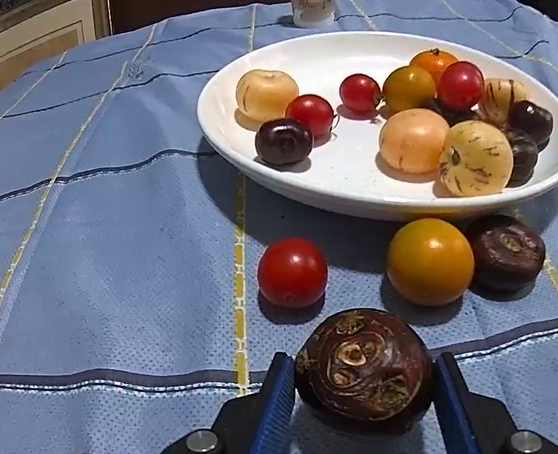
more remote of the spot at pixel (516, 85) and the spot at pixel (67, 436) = The spot at pixel (516, 85).
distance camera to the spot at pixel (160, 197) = 250 mm.
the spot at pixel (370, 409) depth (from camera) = 99 mm.
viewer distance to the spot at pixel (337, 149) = 252 mm.
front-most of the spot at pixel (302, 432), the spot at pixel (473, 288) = The spot at pixel (302, 432).
